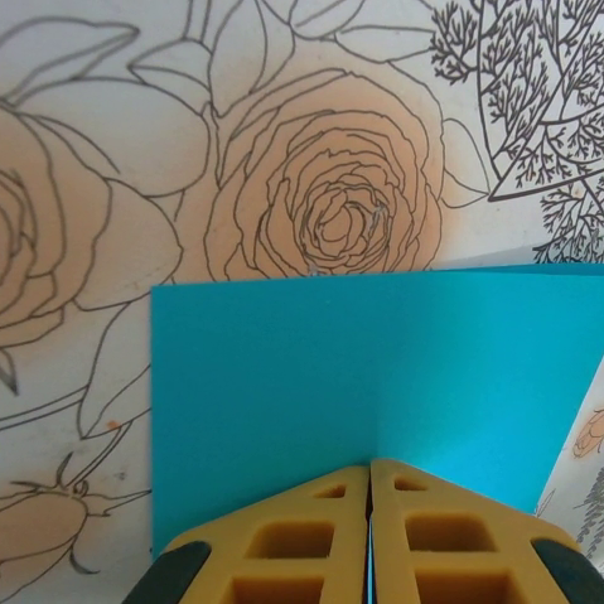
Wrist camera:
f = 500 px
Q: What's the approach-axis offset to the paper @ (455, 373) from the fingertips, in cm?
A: 0.7 cm from the fingertips.
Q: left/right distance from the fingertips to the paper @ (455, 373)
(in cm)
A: My estimate is 1.6 cm to the right.
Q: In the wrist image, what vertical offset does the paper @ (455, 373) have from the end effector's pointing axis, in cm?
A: It's 2.1 cm up.
